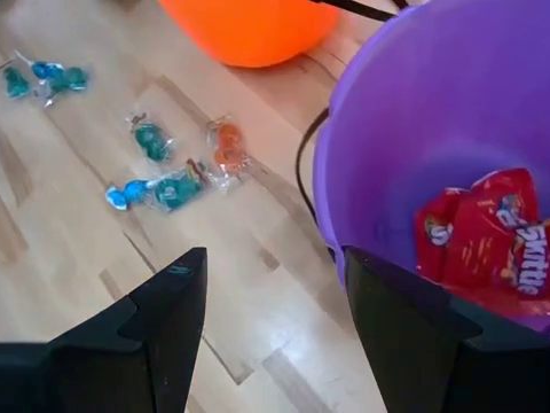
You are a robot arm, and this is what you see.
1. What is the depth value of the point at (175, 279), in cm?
8.0 centimeters
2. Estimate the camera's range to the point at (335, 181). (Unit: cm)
17.4 centimeters
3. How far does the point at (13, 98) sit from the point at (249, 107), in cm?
29.8 centimeters
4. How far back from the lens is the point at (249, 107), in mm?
334 millimeters
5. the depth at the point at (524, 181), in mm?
250 millimeters
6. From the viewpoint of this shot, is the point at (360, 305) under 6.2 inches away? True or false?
True
